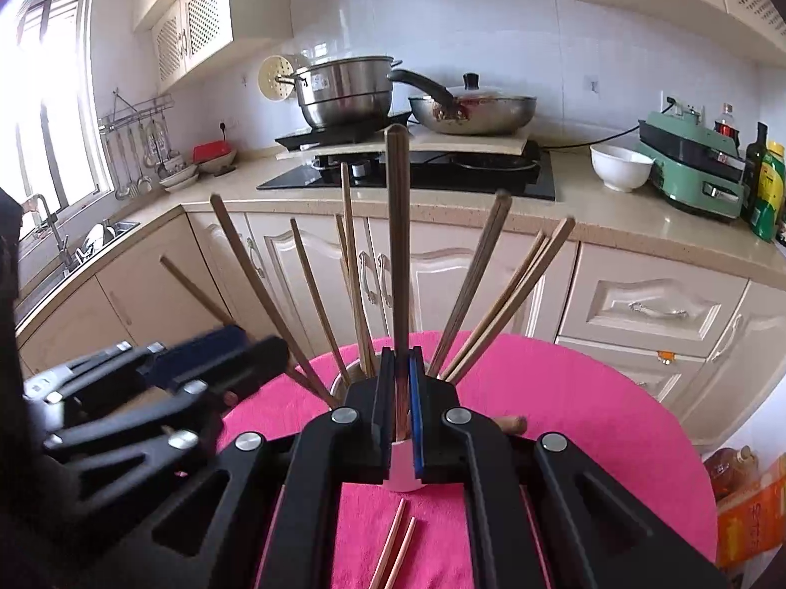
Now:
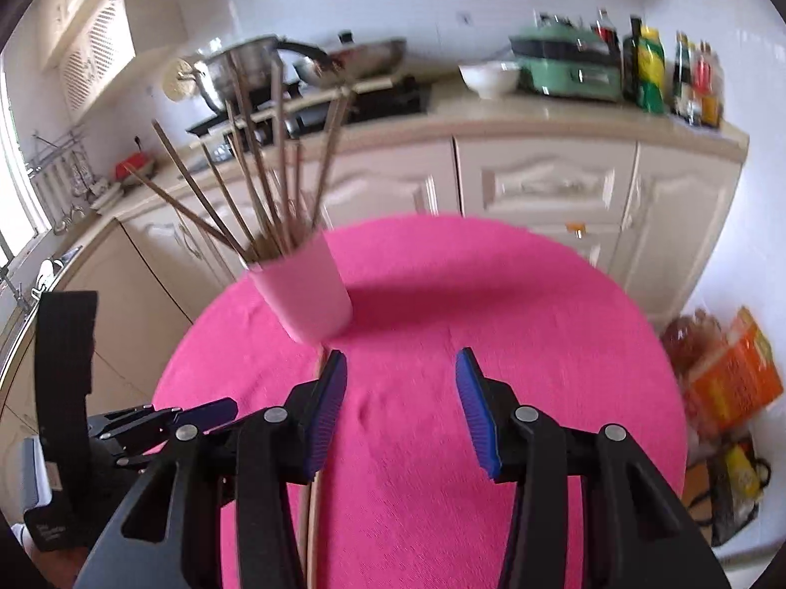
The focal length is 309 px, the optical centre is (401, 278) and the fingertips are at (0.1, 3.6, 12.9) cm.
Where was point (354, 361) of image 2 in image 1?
[435, 526]
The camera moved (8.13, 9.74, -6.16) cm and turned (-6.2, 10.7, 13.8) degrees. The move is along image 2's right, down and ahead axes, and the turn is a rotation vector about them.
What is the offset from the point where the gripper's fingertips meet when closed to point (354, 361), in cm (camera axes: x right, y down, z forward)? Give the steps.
Same point in image 1: (435, 526)
Lens distortion: too large to triangulate
Depth ~ 28.2 cm
Right of the camera ~ -4.5 cm
Down from the camera ~ 7.9 cm
From the fingertips = (right, down, depth) - fingertips = (-4.5, 7.9, 28.2) - (0.1, 3.6, 12.9) = (-4.6, 4.3, 15.3) cm
Is that point where the fingertips would close? no
